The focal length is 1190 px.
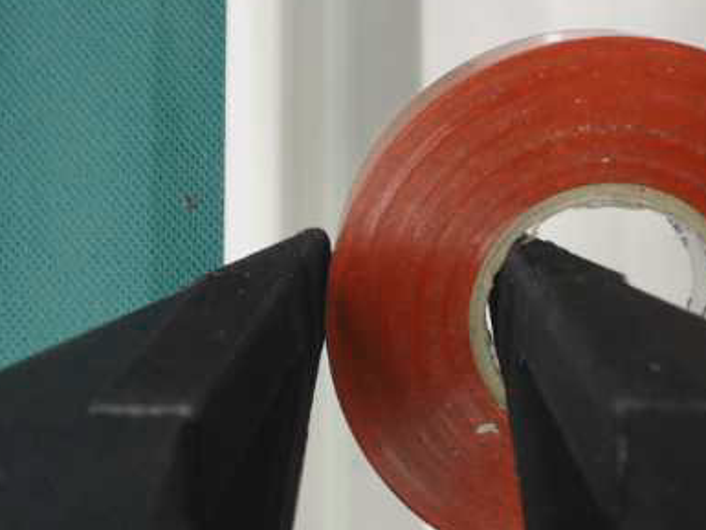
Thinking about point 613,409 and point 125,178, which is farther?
point 125,178

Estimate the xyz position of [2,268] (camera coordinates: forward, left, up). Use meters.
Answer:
(0.221, 0.064, -0.001)

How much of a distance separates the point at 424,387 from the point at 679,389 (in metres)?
0.06

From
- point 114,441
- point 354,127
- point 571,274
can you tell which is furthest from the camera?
point 354,127

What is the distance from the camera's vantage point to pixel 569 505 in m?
0.12

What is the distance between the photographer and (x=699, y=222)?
0.14m

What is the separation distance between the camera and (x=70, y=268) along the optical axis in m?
0.22

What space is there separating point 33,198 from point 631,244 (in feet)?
0.36

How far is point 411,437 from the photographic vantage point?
0.15 metres

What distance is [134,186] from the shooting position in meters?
0.23

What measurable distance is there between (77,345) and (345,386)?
0.153 ft

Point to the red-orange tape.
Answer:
(629, 270)

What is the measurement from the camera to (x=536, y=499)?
0.13 metres

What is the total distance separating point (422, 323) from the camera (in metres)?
0.14

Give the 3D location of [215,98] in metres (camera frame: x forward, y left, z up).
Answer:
(0.230, 0.026, 0.032)

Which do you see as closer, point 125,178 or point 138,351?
point 138,351

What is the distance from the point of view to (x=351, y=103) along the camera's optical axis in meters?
0.22

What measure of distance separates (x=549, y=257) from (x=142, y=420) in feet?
0.21
